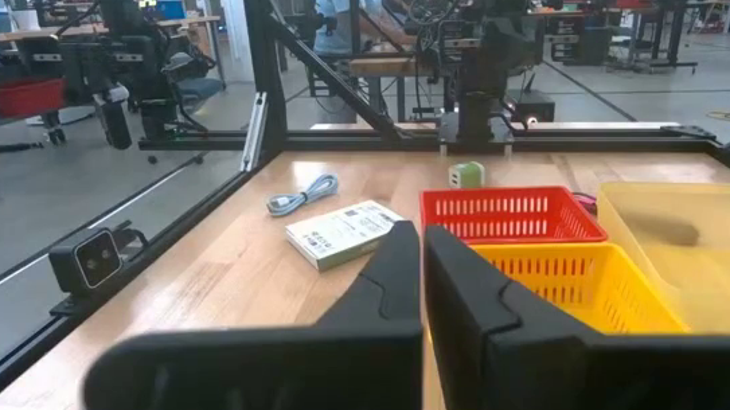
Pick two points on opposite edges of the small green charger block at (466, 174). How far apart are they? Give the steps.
True size ≈ 4.7 cm
Edges: (449, 174), (484, 174)
Size in the image = 484 - 449 = 35 px
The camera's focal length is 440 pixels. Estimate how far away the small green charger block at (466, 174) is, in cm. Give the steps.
Distance from the camera = focal length · true size / size in the image = 440 · 4.7 / 35 = 59.1 cm
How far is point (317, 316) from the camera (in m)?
0.370
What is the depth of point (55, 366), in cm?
32.6
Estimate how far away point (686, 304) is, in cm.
27.6
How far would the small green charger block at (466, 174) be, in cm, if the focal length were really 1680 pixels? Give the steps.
Distance from the camera = focal length · true size / size in the image = 1680 · 4.7 / 35 = 225.6 cm
